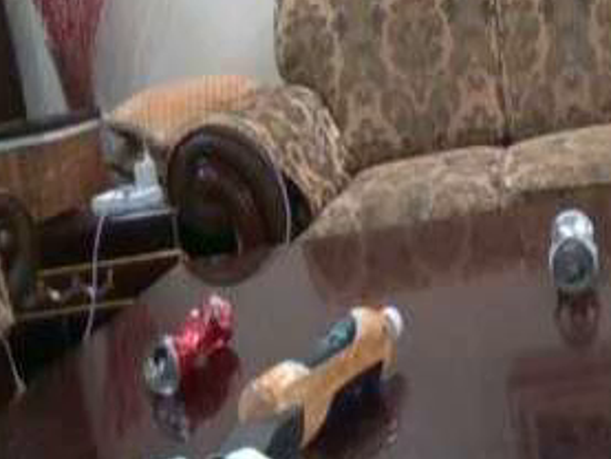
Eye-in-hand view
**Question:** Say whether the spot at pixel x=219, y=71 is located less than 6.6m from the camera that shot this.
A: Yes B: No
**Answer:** A

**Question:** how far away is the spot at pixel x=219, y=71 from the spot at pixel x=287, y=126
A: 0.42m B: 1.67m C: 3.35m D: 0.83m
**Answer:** D

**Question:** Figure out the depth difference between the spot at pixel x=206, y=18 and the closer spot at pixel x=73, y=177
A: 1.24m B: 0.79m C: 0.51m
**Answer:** C

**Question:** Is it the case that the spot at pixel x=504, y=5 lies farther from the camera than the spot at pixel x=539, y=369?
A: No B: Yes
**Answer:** B

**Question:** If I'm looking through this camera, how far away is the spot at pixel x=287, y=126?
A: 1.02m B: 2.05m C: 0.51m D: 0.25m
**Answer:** B

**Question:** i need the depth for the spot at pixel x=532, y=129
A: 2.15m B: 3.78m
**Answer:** A

